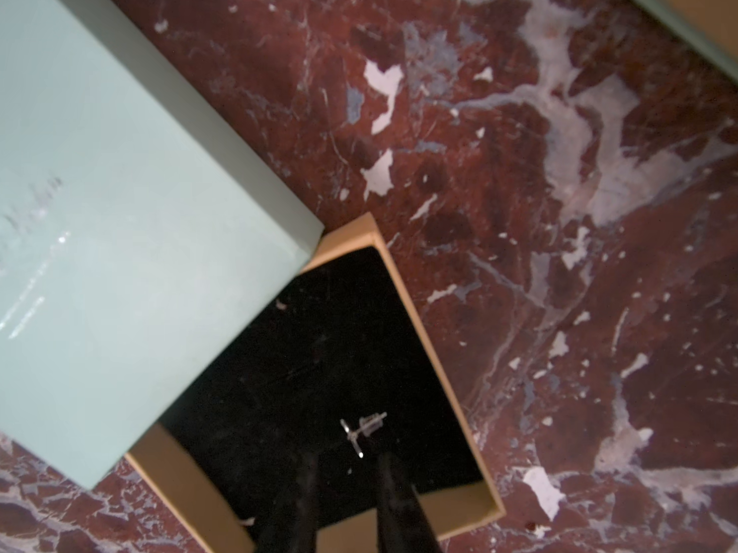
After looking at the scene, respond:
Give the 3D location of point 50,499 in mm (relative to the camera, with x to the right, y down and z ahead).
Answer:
(-138, 90, 136)

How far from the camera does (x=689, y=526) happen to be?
0.15m

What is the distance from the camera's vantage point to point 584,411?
12.9cm

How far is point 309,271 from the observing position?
0.279 feet

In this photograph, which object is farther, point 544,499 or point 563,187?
point 544,499

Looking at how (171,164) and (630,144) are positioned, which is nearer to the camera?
(171,164)

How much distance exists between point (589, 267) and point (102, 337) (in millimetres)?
140

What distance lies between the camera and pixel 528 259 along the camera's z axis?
111mm

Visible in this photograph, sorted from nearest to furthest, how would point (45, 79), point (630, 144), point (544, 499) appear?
point (45, 79) < point (630, 144) < point (544, 499)

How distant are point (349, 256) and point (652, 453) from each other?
5.59 inches

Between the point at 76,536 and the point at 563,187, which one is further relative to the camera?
the point at 76,536

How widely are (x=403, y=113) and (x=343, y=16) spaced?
28 millimetres

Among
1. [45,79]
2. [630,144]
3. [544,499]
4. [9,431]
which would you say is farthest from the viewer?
[544,499]

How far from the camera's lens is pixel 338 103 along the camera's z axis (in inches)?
3.75

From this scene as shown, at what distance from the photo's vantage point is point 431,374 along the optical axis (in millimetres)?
97

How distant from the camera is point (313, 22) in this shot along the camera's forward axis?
8.9 centimetres

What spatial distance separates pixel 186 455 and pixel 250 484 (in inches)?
0.91

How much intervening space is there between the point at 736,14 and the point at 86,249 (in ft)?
0.50

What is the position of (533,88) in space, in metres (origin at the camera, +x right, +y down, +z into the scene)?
(0.045, -0.049, 0.097)

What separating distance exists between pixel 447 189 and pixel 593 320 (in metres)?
0.07

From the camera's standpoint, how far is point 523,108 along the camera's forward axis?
9.8cm

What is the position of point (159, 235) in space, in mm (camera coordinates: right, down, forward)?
(-45, -8, 69)

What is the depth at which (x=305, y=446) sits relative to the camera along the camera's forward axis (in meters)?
0.11
